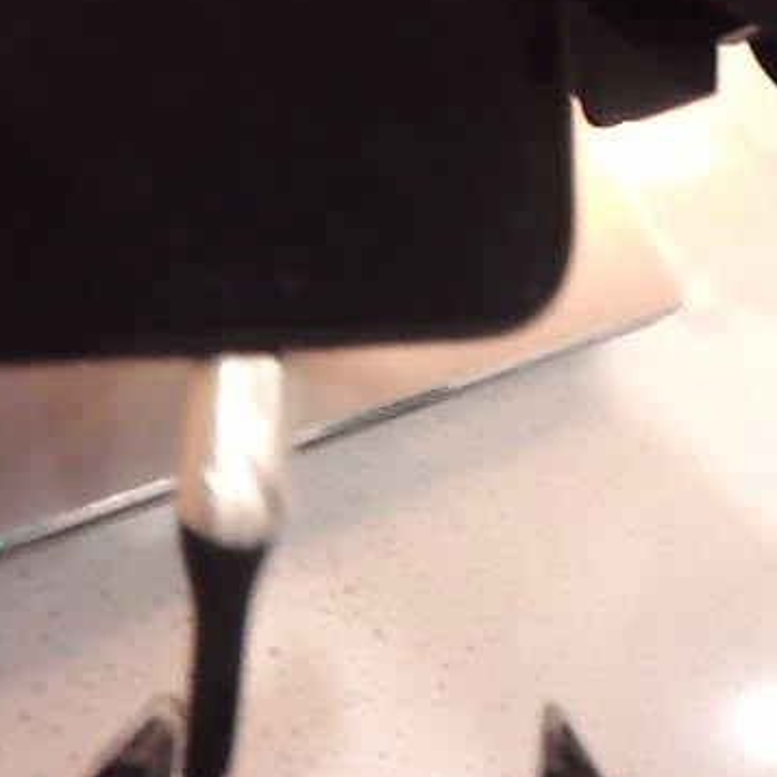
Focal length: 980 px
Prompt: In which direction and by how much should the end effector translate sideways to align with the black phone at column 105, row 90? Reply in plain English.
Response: Roughly 22 mm to the left for the black phone at column 105, row 90.

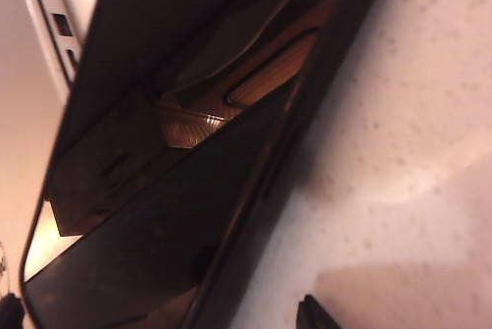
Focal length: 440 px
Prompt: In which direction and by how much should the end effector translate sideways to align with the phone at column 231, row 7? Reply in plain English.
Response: Roughly 15 mm to the right for the phone at column 231, row 7.

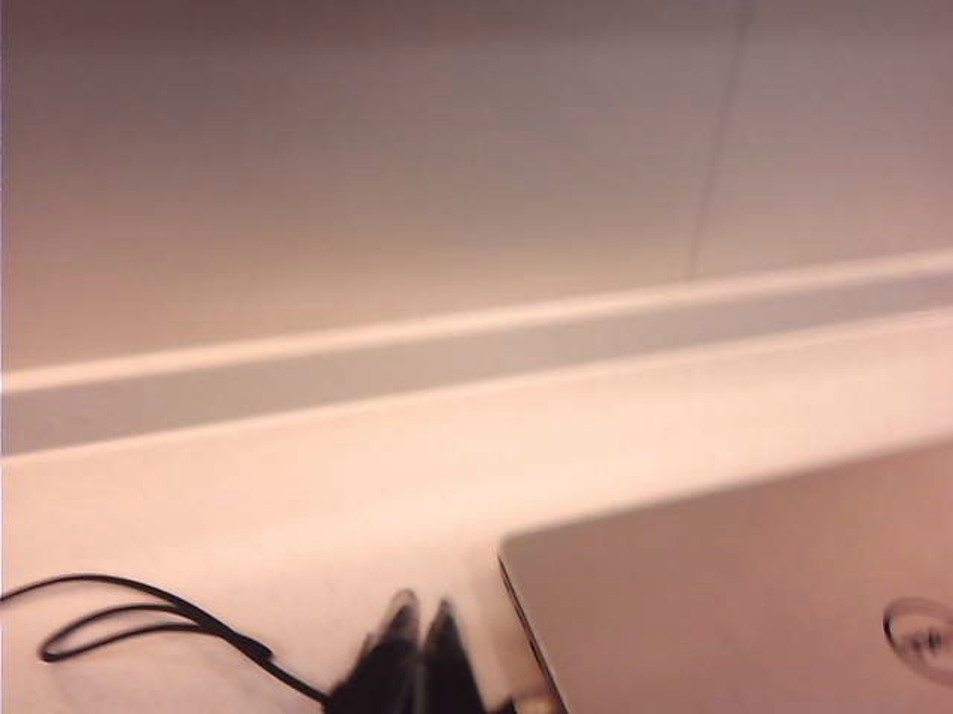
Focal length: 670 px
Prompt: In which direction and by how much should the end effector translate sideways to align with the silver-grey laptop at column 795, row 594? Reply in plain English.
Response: Roughly 148 mm to the right for the silver-grey laptop at column 795, row 594.

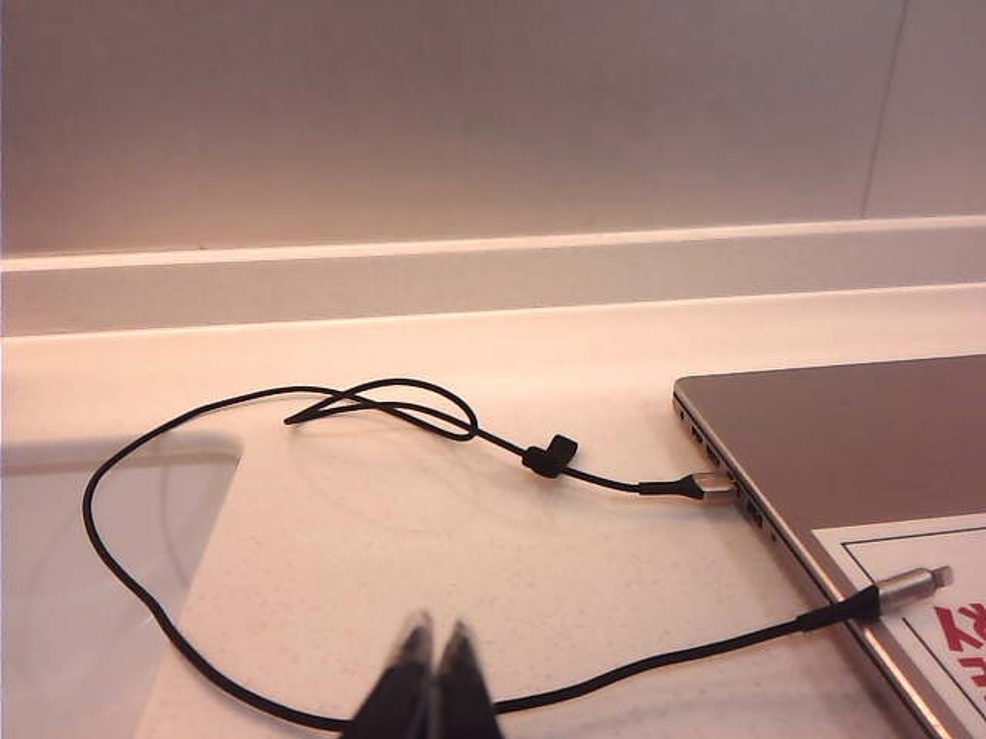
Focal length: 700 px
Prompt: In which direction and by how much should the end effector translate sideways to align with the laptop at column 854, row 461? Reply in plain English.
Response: Roughly 157 mm to the right for the laptop at column 854, row 461.

